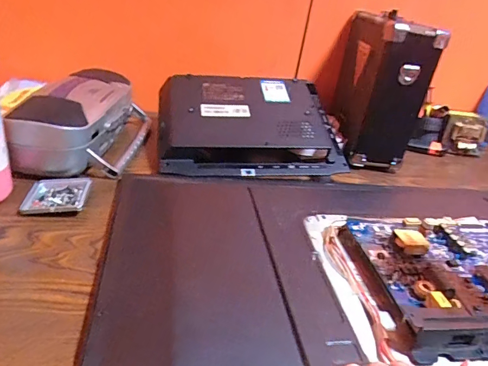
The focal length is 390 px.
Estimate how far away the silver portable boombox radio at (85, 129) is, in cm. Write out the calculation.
Endpoints: (3, 123), (150, 123)
Real size ≈ 23.2 cm
Size in the image = 150 − 3 = 147 px
Distance from the camera = focal length × real size / size in the image = 390 × 23.2 / 147 = 61.6 cm
